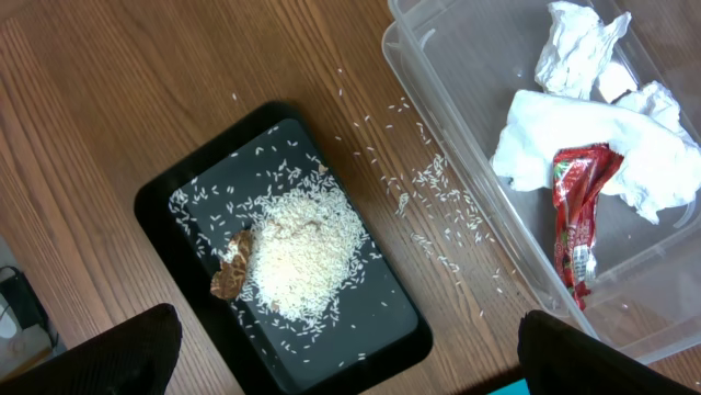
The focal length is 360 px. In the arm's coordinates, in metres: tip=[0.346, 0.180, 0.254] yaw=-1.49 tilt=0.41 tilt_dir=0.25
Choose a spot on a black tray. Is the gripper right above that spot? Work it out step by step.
Black tray: at (380, 329)
Going straight down, the gripper lands at: (369, 218)
Error right in the image ≈ 0.013 m
Error up in the image ≈ -0.112 m
Image right, in the arm's axes = (cos(yaw), sin(yaw)) = (cos(-1.49), sin(-1.49)) = (0.081, -0.997)
Image up, in the arm's axes = (-sin(yaw), cos(yaw)) = (0.997, 0.081)
Move = error right * image right + error up * image up = 0.013 * (0.081, -0.997) + (-0.112) * (0.997, 0.081) = (-0.111, -0.022) m
Target = tip + move = (0.346, 0.180) + (-0.111, -0.022) = (0.235, 0.158) m
Distance to move = sqrt((-0.111)^2 + (-0.022)^2) = 0.113 m
Lined up (within 0.02 m)? 0.113 >= 0.02, so no
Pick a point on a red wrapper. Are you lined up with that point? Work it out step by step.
Red wrapper: at (585, 166)
Going straight down, the gripper lands at: (369, 218)
Error right in the image ≈ 0.181 m
Error up in the image ≈ 0.053 m
Image right, in the arm's axes = (cos(yaw), sin(yaw)) = (cos(-1.49), sin(-1.49)) = (0.081, -0.997)
Image up, in the arm's axes = (-sin(yaw), cos(yaw)) = (0.997, 0.081)
Move = error right * image right + error up * image up = 0.181 * (0.081, -0.997) + 0.053 * (0.997, 0.081) = (0.068, -0.176) m
Target = tip + move = (0.346, 0.180) + (0.068, -0.176) = (0.414, 0.004) m
Distance to move = sqrt(0.068^2 + (-0.176)^2) = 0.189 m
Lined up (within 0.02 m)? 0.189 >= 0.02, so no
